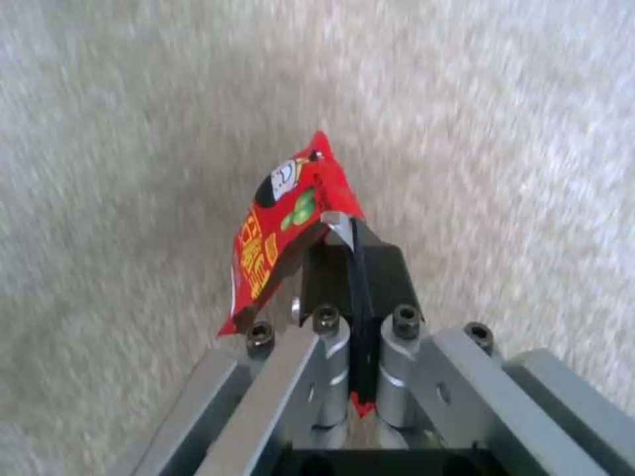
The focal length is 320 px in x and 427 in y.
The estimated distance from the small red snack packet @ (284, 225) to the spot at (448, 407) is 8 cm.
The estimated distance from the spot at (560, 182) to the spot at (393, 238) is 12 cm.
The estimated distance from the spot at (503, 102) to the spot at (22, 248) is 30 cm.
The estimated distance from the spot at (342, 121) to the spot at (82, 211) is 15 cm.
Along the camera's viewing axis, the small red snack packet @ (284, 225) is 13 cm out.
